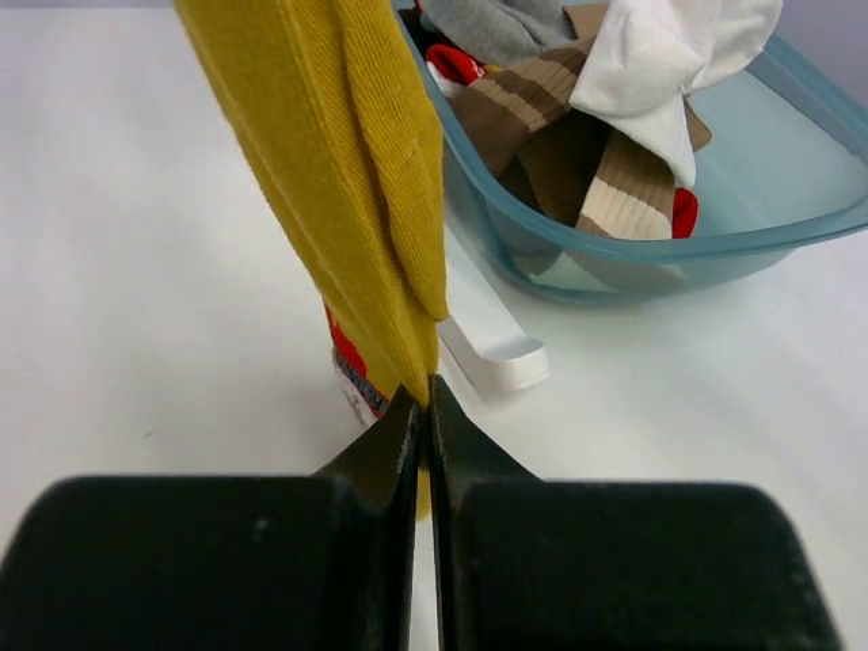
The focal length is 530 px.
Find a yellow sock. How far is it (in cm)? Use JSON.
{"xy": [315, 80], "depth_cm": 7.9}
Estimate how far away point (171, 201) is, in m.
0.280
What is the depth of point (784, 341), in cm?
31.2
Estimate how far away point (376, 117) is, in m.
0.088
